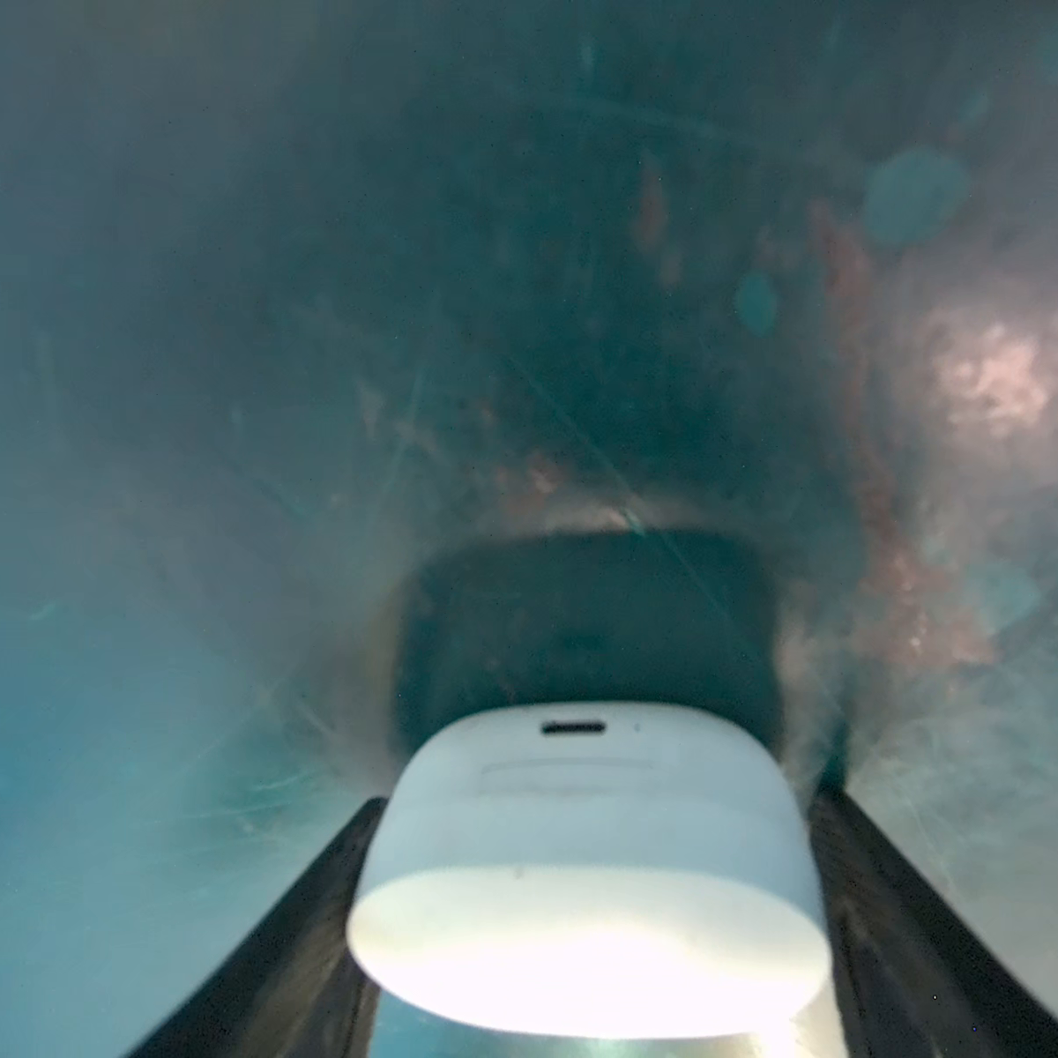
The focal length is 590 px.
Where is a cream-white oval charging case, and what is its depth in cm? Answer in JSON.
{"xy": [588, 890], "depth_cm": 6.4}
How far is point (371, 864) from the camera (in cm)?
7.0
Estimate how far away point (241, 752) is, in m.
0.097
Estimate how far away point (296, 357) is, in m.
0.062
